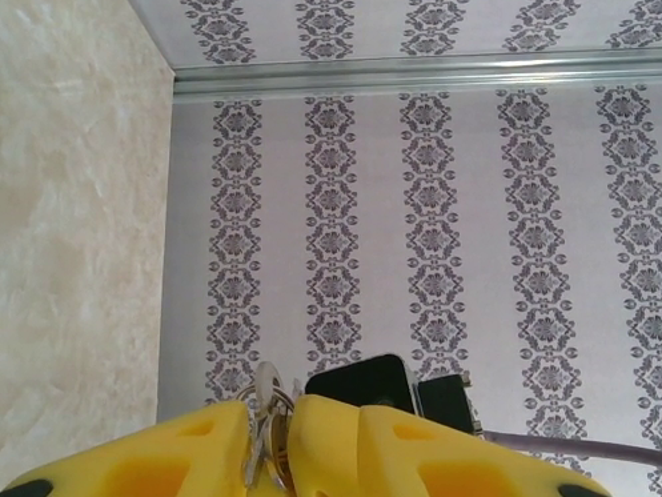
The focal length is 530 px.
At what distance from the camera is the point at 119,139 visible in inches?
19.69

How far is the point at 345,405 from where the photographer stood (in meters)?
0.110

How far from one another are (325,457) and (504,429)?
633 millimetres

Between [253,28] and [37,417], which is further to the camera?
[253,28]

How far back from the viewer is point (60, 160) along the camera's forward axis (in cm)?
39.0

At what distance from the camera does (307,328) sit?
69.1 centimetres

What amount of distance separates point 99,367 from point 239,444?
42.2cm

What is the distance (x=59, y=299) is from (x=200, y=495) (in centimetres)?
37.5

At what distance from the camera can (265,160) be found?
737 mm

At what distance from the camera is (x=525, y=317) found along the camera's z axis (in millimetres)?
687

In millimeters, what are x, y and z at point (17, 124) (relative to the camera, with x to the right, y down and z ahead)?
(-210, -83, 335)

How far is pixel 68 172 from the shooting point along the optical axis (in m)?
0.401

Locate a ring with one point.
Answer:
[267,417]

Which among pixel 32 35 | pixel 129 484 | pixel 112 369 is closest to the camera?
pixel 129 484

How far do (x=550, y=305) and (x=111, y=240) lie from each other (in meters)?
0.537

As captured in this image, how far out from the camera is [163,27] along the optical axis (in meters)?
0.639

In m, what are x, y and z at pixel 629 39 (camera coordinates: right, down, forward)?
(0.395, -0.278, 0.707)

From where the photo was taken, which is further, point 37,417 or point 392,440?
point 37,417
